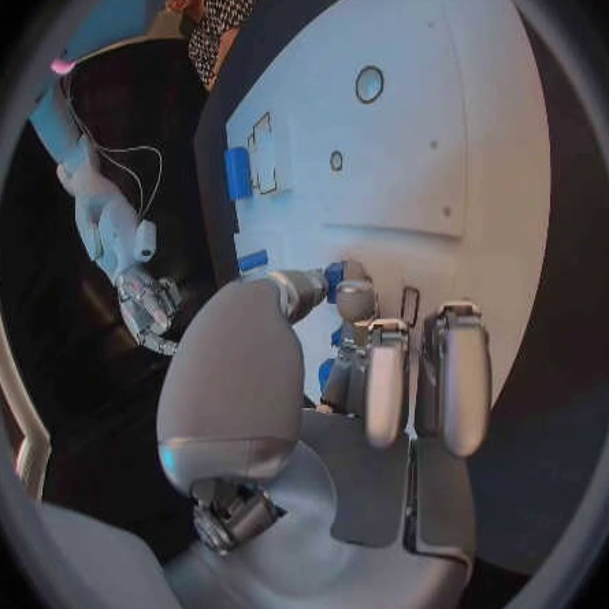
Q: From the camera, how far is the surface at 289,175 (inches)?
A: 6.6
Q: From the camera, how far is the surface at 289,262 (inches)?
A: 8.3
Q: From the camera, how far is the surface at 450,290 (inches)?
A: 3.6
Q: From the camera, how far is the surface at 315,322 (inches)?
A: 8.4
Q: From the camera, how far is the surface at 357,233 (inches)?
A: 5.3
Q: From the camera, how far is the surface at 434,301 (inches)?
A: 4.0
Q: Please determine how far apart the surface at 289,262 and the surface at 316,147 are. [inches]
A: 4.2
